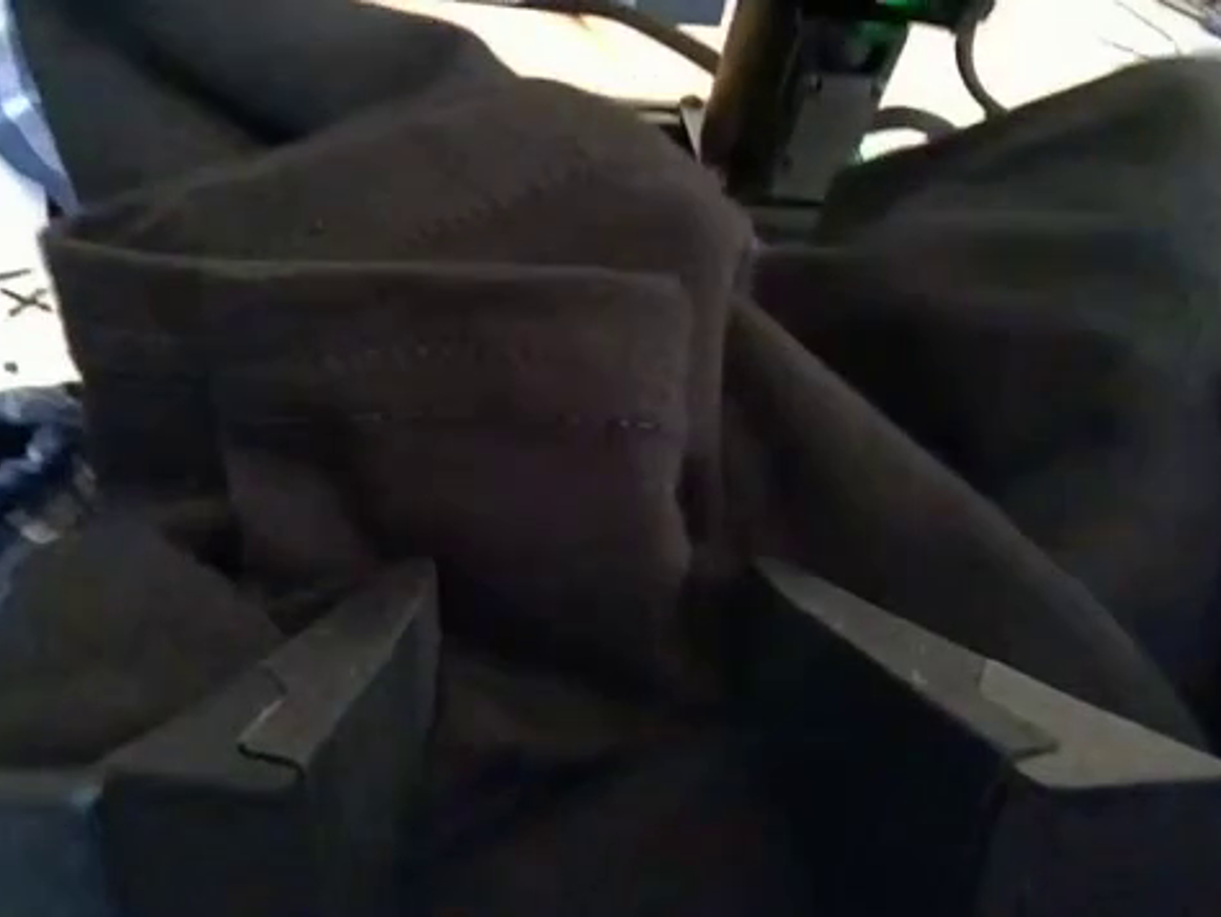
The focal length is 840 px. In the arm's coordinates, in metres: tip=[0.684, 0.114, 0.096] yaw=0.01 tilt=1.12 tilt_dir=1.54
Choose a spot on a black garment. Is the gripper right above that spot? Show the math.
Black garment: at (462, 387)
Going straight down, the gripper lands at: (593, 606)
Error right in the picture ≈ -0.018 m
Error up in the picture ≈ 0.016 m
Picture right, in the arm's axes = (cos(yaw), sin(yaw)) = (cos(0.01), sin(0.01)) = (1.000, 0.010)
Picture up, in the arm's axes = (-sin(yaw), cos(yaw)) = (-0.010, 1.000)
Move = error right × picture right + error up × picture up = -0.018 × (1.000, 0.010) + 0.016 × (-0.010, 1.000) = (-0.018, 0.016) m
New position = tip + move = (0.684, 0.114) + (-0.018, 0.016) = (0.666, 0.130) m
Length of the move = √((-0.018)² + 0.016²) = 0.024 m
Lined up (within 0.02 m)? 0.024 ≥ 0.02, so no
